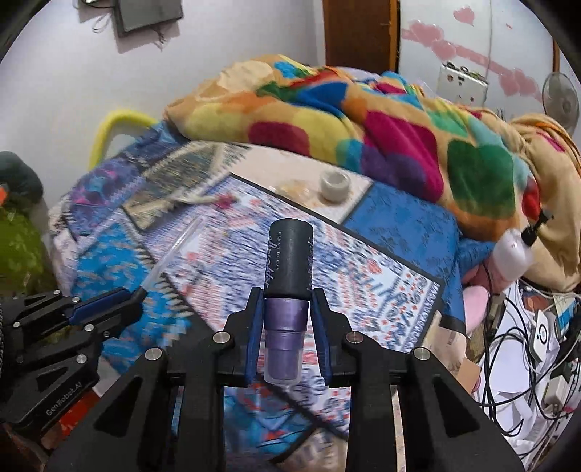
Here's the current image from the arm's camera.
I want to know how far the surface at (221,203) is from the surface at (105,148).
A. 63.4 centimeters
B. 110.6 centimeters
B. 110.6 centimeters

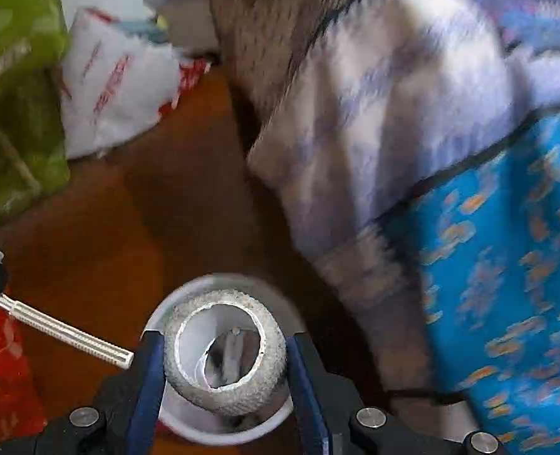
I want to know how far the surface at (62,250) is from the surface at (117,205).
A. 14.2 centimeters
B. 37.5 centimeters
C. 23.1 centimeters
A. 14.2 centimeters

